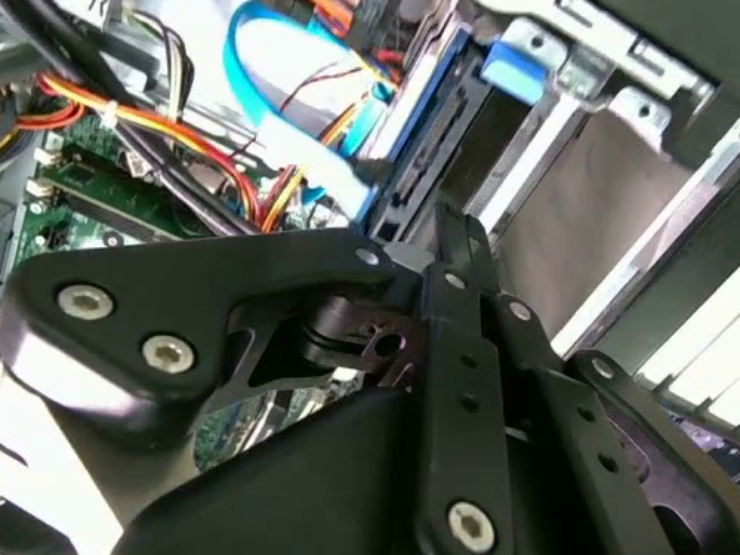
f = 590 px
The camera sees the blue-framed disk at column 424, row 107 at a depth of 16.9 cm.
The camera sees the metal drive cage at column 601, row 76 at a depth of 15.1 cm.
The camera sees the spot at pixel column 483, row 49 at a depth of 15.9 cm.
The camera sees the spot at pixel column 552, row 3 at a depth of 13.3 cm.
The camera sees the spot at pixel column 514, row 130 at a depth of 16.6 cm.
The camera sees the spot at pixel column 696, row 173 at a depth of 15.3 cm.
